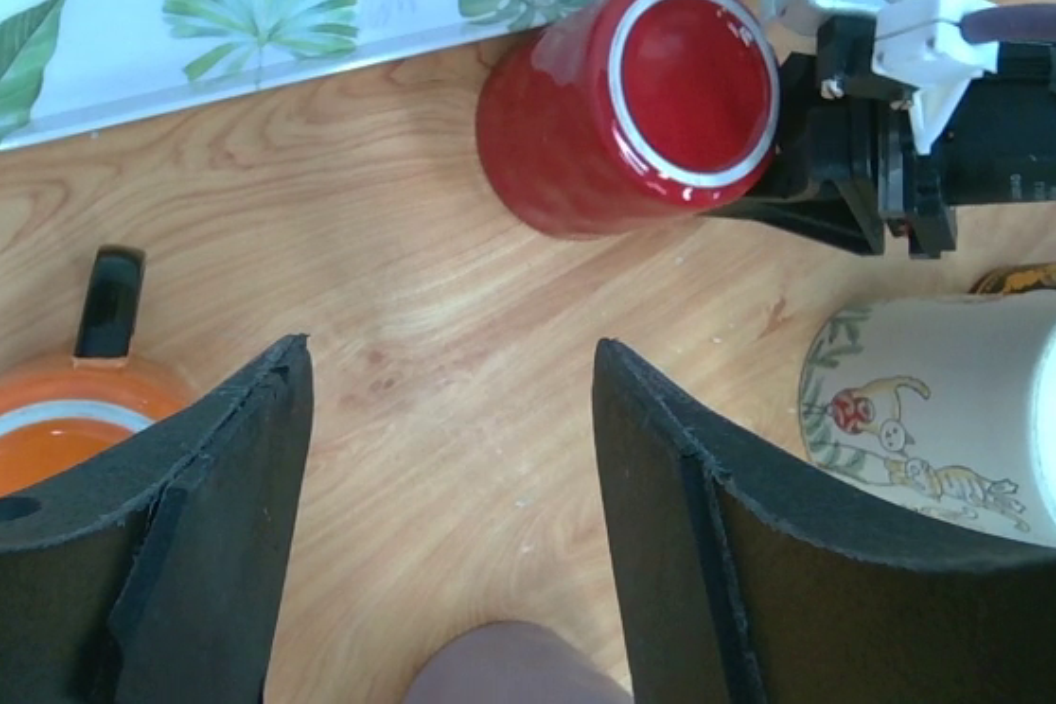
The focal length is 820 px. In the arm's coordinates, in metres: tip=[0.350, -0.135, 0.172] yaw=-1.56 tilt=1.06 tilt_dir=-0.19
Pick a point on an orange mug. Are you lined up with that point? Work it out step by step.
Orange mug: pixel (29, 440)
Going straight down, the gripper lands at: (300, 358)
Error right in the image ≈ -0.077 m
Error up in the image ≈ -0.021 m
Image right, in the arm's axes = (cos(yaw), sin(yaw)) = (cos(-1.56), sin(-1.56)) = (0.011, -1.000)
Image up, in the arm's axes = (-sin(yaw), cos(yaw)) = (1.000, 0.011)
Move = error right × image right + error up × image up = -0.077 × (0.011, -1.000) + (-0.021) × (1.000, 0.011) = (-0.022, 0.077) m
Target = tip + move = (0.350, -0.135) + (-0.022, 0.077) = (0.328, -0.058) m
Length of the move = √((-0.022)² + 0.077²) = 0.080 m
Lined up (within 0.02 m)? 0.080 ≥ 0.02, so no
